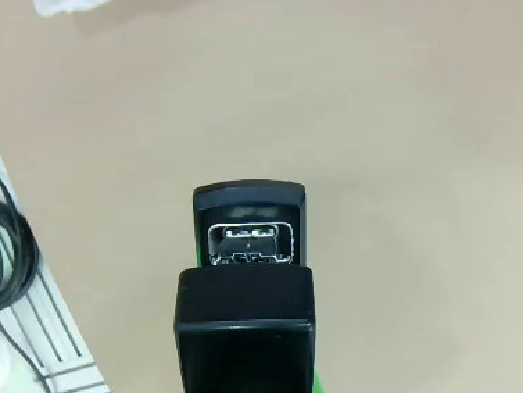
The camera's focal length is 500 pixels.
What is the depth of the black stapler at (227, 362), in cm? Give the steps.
Physical size ~ 2.5 cm
Opposite edges: (181, 362), (312, 362)
Size in the image = 312 - 181 = 131 px
Distance from the camera = focal length * physical size / size in the image = 500 * 2.5 / 131 = 9.5 cm
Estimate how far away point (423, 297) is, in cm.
43.9
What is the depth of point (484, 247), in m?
0.42
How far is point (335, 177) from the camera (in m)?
0.41
